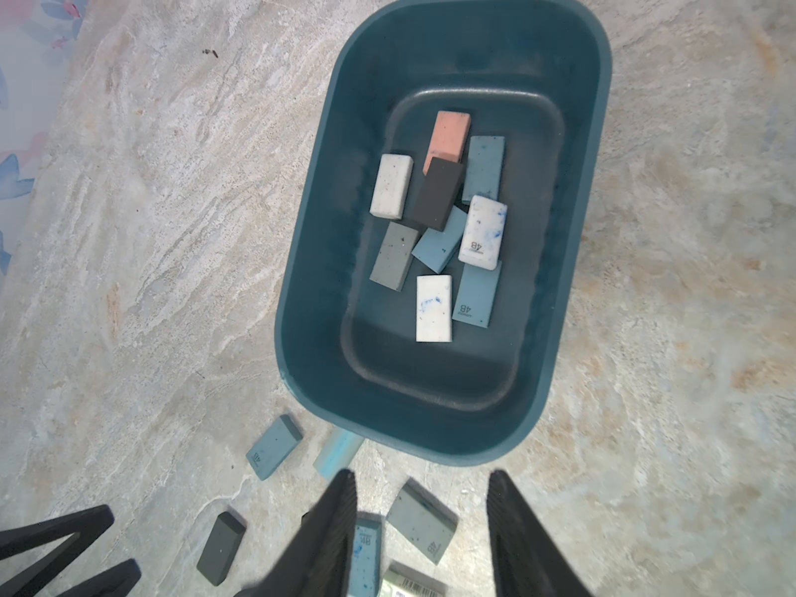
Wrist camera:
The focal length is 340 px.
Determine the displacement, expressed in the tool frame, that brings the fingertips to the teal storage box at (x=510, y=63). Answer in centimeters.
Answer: 5.7cm to the right, 11.9cm up, 20.8cm forward
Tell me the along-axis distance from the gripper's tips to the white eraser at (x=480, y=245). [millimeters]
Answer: About 148mm
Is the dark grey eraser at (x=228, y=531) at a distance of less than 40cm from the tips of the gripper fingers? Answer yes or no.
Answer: Yes
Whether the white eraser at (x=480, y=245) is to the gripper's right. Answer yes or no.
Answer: Yes
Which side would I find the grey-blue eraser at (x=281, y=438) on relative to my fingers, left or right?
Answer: Left
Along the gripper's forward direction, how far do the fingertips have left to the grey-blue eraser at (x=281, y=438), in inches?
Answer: About 5.0in
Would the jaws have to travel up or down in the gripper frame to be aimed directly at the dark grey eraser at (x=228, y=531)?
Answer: Down
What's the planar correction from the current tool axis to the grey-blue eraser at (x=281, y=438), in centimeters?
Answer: 11.3cm to the left, 12.1cm down
